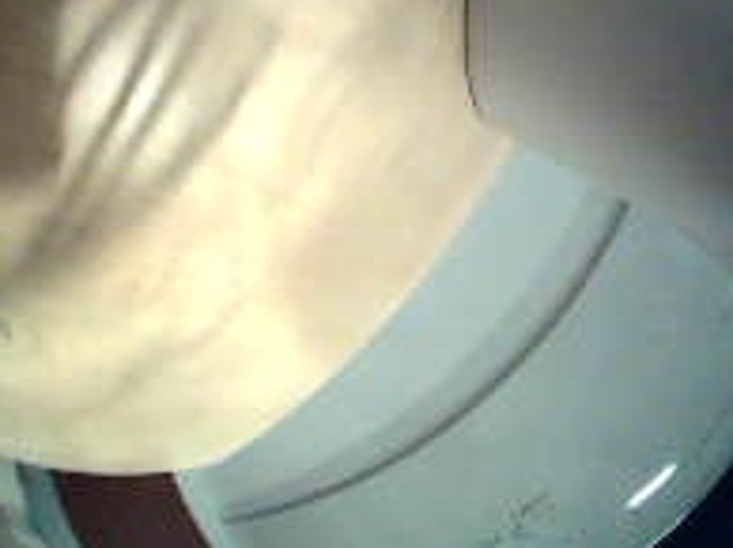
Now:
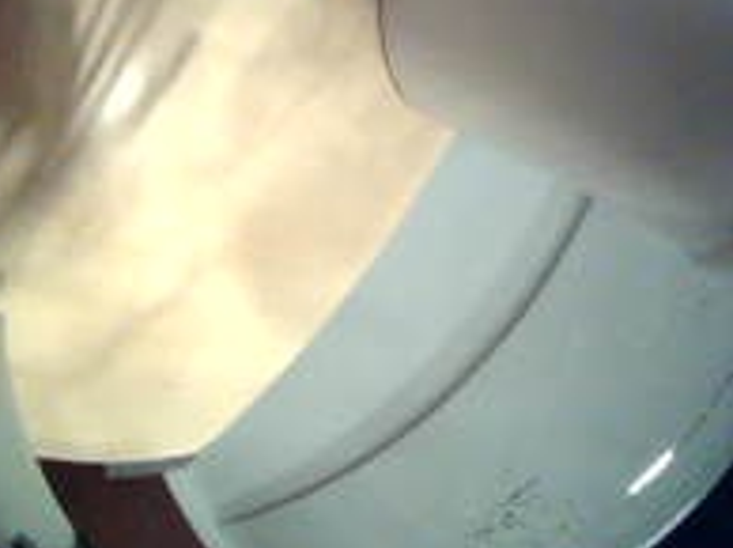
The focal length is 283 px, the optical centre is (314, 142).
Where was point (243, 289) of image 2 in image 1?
[290, 313]
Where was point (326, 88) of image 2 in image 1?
[404, 95]
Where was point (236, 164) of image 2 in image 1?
[300, 184]
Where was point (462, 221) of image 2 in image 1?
[494, 226]
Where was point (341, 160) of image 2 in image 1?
[408, 175]
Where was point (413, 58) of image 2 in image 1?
[502, 65]
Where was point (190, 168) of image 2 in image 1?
[248, 190]
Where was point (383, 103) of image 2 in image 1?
[454, 112]
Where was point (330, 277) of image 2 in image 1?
[377, 295]
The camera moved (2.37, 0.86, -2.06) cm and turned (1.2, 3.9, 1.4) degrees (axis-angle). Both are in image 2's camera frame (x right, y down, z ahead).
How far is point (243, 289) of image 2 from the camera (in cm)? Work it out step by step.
In image 1: (290, 313)
Lens distortion: too large to triangulate
Depth by eye ≈ 16.5 cm
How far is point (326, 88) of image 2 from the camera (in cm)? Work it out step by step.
In image 1: (404, 95)
Lens distortion: small
Corrected for the turn = (404, 95) rotated by (-1.2, -3.9, -1.4) degrees = (382, 100)
Parallax in x = 382 - 326 = 56 px
Pixels from centre = 382 - 314 = 68 px
Depth = (focal length * move right - pixels from centre * move ahead) / parallax = (283 * 2.37 - 68 * (-2.06)) / 56 = (670.71 - (-140.08)) / 56 = 810.79 / 56 = 14.5 cm
